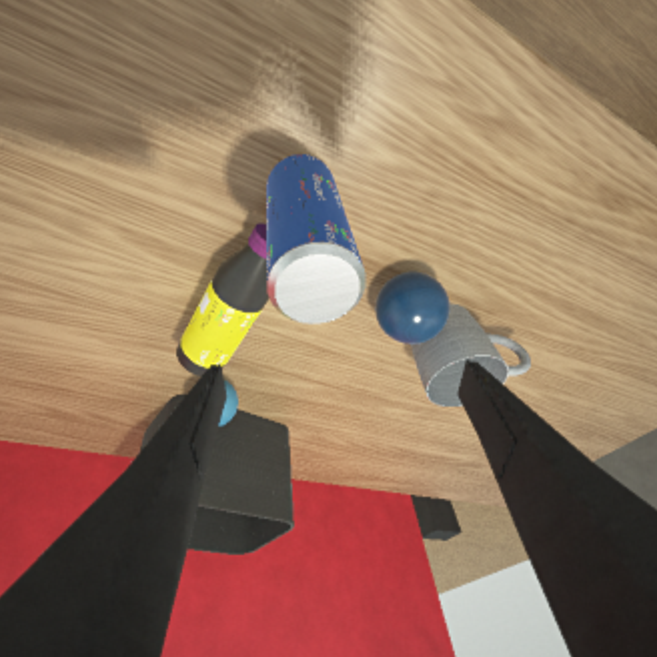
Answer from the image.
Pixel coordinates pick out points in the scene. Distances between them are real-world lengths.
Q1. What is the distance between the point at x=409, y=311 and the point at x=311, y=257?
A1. approx. 15.7 cm

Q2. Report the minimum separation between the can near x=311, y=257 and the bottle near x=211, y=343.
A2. approx. 0.8 cm

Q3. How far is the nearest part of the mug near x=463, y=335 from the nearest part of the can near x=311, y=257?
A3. approx. 15.5 cm

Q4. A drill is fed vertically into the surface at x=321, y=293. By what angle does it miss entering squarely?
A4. approx. 0 deg

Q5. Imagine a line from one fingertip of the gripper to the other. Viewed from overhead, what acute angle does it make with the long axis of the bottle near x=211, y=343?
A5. approx. 57 deg

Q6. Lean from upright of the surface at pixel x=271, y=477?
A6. approx. 0 deg

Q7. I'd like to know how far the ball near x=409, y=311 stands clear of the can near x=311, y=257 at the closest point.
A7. approx. 8.2 cm

